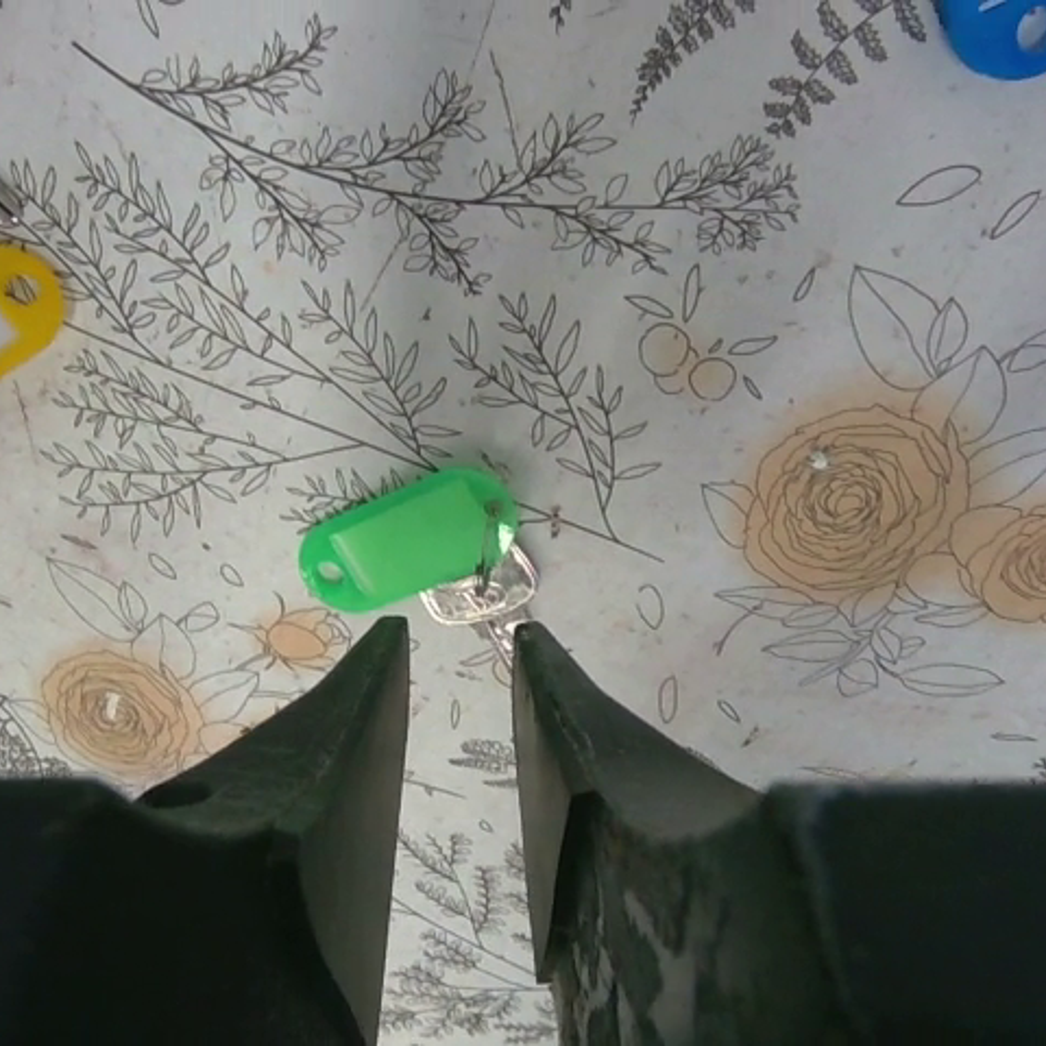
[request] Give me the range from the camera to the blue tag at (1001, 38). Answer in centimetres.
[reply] 12.2cm
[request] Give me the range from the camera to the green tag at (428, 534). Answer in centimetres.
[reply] 16.7cm
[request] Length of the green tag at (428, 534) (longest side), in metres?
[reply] 0.047m
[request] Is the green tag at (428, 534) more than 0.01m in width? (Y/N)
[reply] Y
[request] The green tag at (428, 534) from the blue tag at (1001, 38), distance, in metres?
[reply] 0.120m
